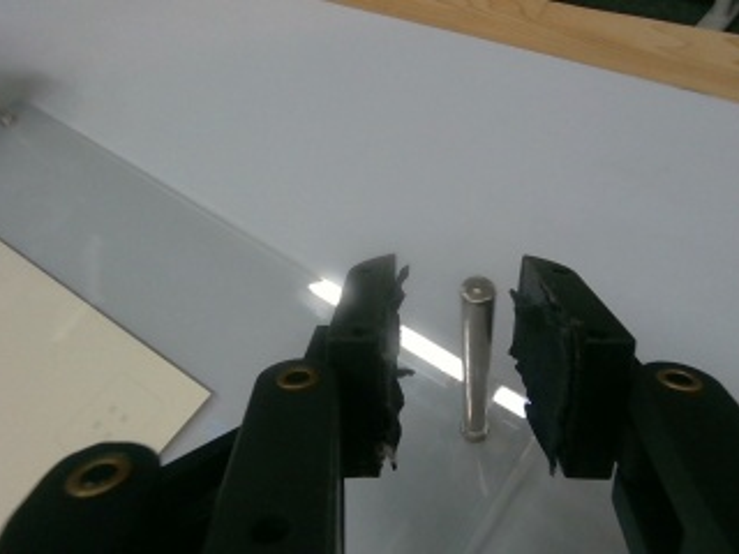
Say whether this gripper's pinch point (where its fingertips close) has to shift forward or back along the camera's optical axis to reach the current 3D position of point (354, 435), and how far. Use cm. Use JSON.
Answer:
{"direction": "back", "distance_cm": 3.3}

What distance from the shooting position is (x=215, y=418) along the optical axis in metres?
0.16

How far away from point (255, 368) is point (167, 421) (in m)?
0.03

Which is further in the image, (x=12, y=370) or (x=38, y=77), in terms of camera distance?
(x=38, y=77)

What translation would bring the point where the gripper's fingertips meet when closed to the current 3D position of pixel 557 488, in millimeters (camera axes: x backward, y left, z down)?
(-18, -32, 50)

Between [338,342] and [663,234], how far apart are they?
14.5 centimetres

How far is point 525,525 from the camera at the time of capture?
12.6cm

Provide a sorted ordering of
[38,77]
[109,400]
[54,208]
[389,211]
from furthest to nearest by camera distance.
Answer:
1. [38,77]
2. [54,208]
3. [389,211]
4. [109,400]

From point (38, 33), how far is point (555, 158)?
38.0cm

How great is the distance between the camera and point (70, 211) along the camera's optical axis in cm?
24.0

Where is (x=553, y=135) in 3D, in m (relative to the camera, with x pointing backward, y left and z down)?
(-0.212, -0.080, -0.062)

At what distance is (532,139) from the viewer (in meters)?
0.21

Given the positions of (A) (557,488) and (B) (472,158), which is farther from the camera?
(B) (472,158)

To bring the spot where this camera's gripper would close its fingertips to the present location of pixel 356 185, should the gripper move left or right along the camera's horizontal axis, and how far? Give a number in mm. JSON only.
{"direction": "left", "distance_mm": 23}

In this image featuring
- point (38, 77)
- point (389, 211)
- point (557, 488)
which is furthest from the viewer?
point (38, 77)

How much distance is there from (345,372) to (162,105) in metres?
0.26

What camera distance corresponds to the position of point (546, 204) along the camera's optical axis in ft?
0.62

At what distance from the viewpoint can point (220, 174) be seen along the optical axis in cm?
23.7

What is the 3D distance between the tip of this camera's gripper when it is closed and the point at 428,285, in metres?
0.07

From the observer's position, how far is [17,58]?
354mm

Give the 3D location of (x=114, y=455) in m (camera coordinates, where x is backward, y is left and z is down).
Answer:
(-0.065, 0.032, 0.022)

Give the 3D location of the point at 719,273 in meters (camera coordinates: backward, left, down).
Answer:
(-0.157, -0.116, -0.001)

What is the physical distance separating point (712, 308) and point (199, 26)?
33.9 centimetres

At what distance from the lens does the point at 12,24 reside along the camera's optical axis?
394 mm

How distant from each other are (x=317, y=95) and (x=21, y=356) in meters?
0.17

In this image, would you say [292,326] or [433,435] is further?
[292,326]

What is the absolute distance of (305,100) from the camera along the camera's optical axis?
0.26m
